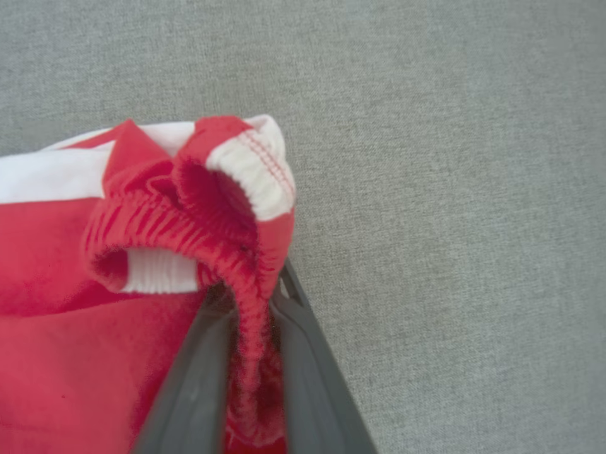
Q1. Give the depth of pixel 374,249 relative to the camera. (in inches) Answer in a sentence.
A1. Relative to the camera, pixel 374,249 sits at a depth of 5 inches.

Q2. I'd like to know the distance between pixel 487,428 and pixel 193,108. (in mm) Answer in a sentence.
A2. The actual distance between pixel 487,428 and pixel 193,108 is close to 196 millimetres.

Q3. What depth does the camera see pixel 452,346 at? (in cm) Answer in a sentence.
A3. From the lens, pixel 452,346 is about 14 centimetres away.

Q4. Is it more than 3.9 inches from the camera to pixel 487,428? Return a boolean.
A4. True

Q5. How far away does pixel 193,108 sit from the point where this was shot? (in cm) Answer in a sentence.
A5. Pixel 193,108 sits 13 centimetres from the camera.

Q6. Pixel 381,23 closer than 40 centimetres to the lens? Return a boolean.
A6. True

